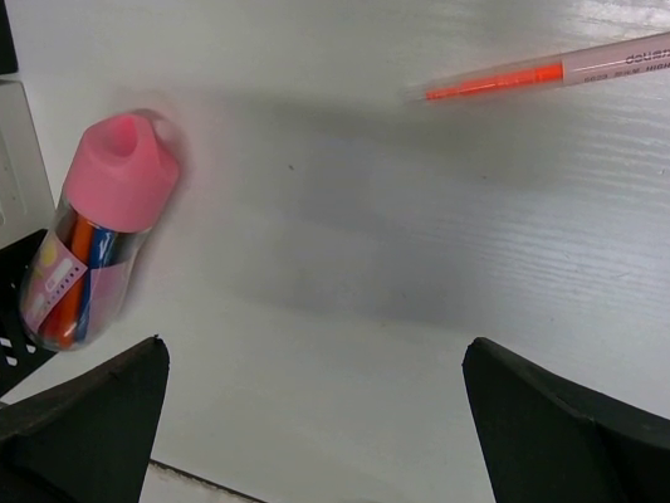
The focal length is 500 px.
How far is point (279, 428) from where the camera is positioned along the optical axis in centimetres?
29.1

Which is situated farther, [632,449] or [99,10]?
[99,10]

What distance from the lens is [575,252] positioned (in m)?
0.194

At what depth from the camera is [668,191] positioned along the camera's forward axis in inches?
6.88

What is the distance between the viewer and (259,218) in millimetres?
231

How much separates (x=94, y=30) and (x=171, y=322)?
15.2 cm

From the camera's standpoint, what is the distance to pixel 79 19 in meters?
0.216

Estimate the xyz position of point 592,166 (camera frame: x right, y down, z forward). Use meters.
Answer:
(0.092, -0.030, 0.179)

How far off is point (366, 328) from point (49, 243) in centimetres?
15.5

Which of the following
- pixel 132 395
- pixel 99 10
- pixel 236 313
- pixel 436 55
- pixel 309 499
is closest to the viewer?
pixel 132 395

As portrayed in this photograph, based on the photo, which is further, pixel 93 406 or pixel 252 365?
pixel 252 365

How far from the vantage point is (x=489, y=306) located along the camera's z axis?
214mm

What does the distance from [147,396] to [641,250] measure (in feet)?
0.585

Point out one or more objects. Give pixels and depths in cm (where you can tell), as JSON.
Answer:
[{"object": "stubby pink-capped marker", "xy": [102, 243], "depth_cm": 21.9}, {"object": "orange band", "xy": [529, 77]}]

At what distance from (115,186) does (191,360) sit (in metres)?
0.127

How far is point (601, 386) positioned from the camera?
21.4 centimetres

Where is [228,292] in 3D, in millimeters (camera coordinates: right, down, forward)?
(-56, 21, 257)

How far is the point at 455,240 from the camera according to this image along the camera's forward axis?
207 mm
